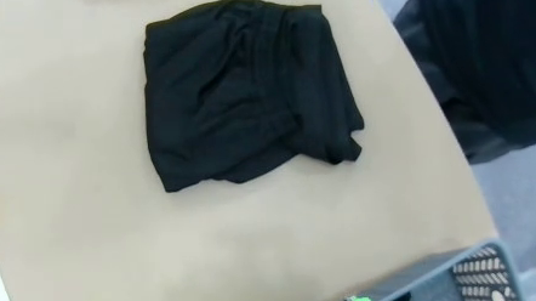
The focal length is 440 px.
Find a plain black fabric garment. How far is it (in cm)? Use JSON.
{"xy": [250, 91], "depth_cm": 48.3}
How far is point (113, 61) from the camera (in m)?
0.524
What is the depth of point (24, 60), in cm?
52.0
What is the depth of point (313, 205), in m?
0.512
